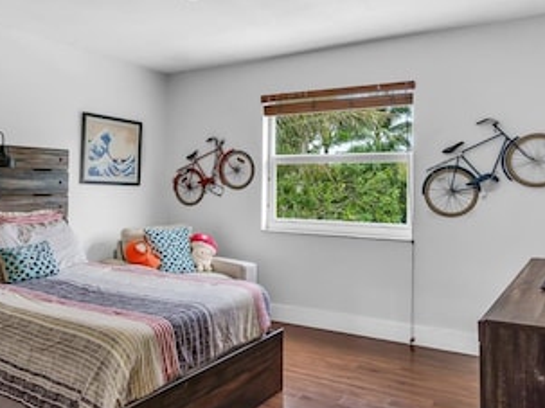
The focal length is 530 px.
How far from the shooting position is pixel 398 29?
14.0ft

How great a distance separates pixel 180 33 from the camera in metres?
4.06

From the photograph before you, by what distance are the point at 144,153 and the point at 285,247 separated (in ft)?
5.51

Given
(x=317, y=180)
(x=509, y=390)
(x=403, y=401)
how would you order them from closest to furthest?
(x=509, y=390), (x=403, y=401), (x=317, y=180)

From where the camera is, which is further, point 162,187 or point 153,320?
point 162,187

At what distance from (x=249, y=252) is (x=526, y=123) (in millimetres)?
2476

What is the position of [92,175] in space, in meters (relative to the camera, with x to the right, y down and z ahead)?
(-1.63, -0.26, 4.62)

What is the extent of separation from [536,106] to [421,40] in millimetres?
945

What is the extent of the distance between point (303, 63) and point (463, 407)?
9.69ft

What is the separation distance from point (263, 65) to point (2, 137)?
247 centimetres

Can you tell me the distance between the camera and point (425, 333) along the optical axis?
4.50 metres

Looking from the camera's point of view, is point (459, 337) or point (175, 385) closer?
point (175, 385)

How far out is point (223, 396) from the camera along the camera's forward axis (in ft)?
9.31

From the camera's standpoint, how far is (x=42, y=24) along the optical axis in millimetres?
3709

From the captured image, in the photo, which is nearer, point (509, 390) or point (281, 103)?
point (509, 390)

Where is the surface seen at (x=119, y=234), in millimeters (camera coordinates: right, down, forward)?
(-1478, 294, 4969)

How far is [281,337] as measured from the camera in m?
3.44

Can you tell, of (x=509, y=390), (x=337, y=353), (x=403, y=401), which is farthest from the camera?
(x=337, y=353)

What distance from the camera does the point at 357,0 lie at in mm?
3540

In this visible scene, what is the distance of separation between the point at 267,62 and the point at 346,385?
9.58 ft

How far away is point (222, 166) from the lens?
17.3 ft

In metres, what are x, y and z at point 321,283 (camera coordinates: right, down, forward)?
(0.38, 0.68, 4.86)

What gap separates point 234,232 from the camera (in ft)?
17.2
